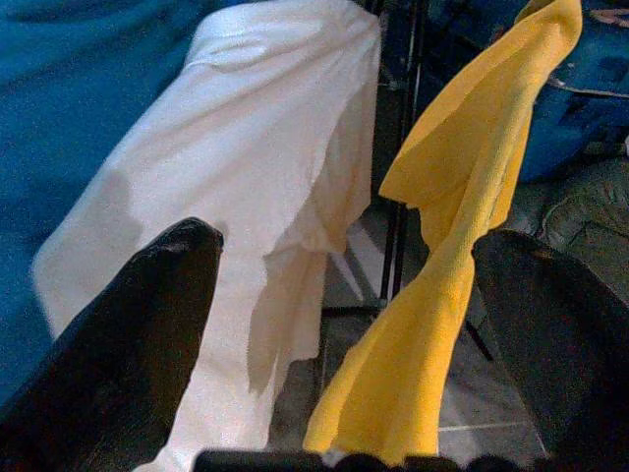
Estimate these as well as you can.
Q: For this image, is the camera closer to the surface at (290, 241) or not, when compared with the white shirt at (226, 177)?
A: No
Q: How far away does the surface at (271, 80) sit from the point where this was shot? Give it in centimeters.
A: Around 25.7 centimeters
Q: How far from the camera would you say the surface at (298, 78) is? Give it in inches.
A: Around 11.3 inches
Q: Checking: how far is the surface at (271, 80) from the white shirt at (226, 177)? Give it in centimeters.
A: Around 6.9 centimeters
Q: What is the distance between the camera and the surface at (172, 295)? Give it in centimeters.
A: Around 7.3 centimeters
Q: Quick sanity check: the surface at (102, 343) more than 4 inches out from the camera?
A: No
